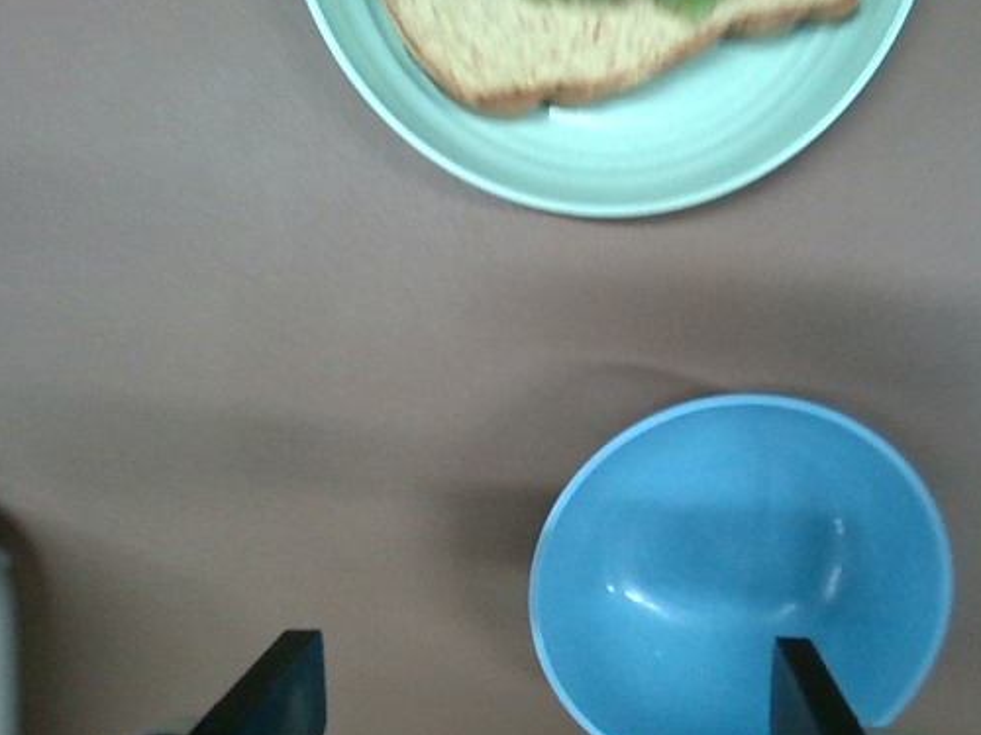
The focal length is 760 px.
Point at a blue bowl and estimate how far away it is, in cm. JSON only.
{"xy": [740, 520], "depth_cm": 28.6}
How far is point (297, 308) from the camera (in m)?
0.28
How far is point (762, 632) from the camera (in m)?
0.29
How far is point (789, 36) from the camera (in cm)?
25.2
